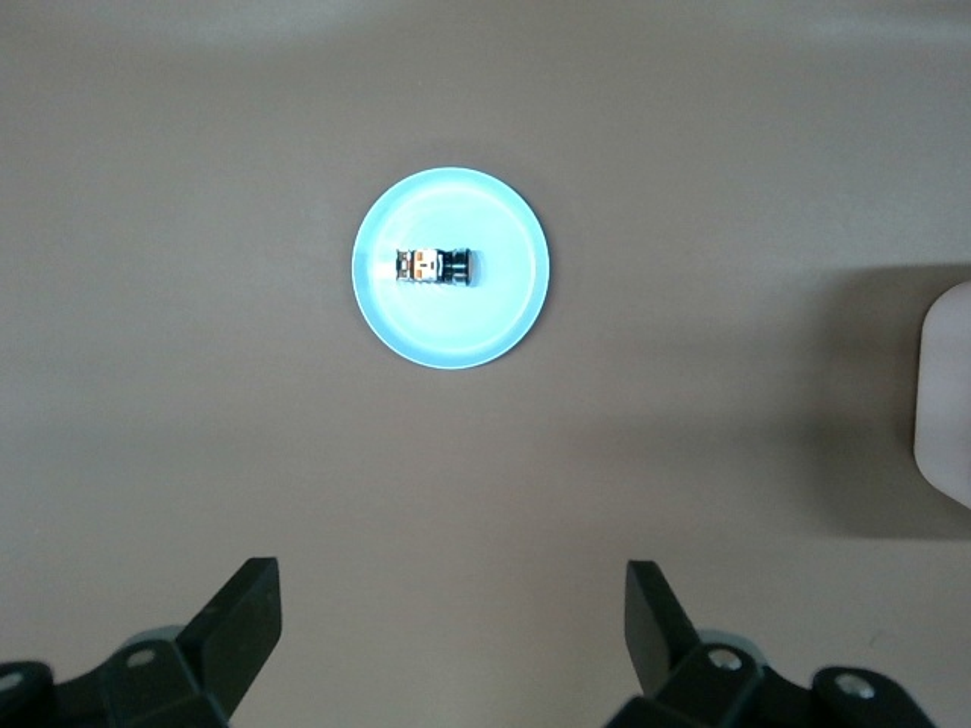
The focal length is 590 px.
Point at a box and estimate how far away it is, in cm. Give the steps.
Position in the image: (947, 395)
Endpoints: (942, 294), (942, 492)
Size in the image = 492 - 294 = 198 px
Physical size: about 17.1 cm
Distance = focal length * physical size / size in the image = 590 * 17.1 / 198 = 51.0 cm
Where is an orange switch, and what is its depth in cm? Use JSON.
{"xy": [436, 264], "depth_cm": 53.5}
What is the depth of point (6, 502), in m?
0.638
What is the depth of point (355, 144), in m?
0.559
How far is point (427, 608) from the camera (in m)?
0.610
